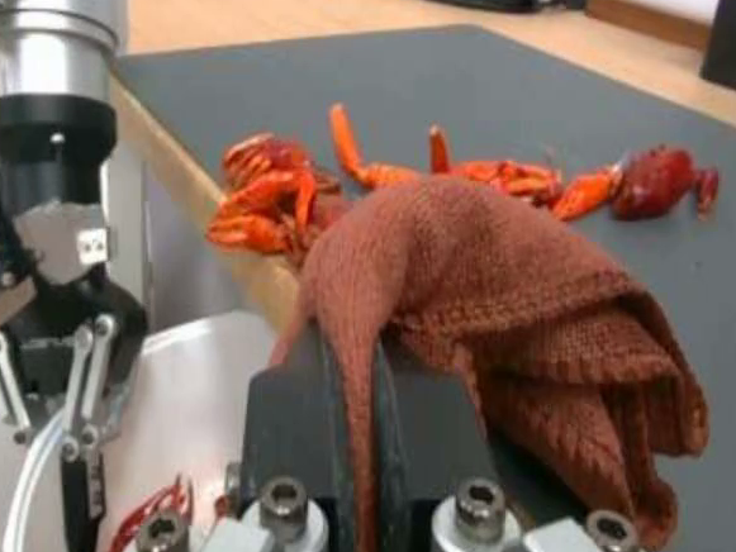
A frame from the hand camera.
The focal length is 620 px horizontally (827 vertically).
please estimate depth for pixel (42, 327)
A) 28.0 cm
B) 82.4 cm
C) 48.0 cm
A
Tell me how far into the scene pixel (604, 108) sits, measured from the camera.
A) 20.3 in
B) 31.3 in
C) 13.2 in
A
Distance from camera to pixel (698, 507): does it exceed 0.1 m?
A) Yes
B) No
A
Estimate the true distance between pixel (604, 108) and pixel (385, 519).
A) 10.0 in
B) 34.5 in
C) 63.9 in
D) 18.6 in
D
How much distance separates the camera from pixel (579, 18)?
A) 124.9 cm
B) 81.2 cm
B
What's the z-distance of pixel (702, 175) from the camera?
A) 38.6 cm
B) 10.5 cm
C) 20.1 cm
A
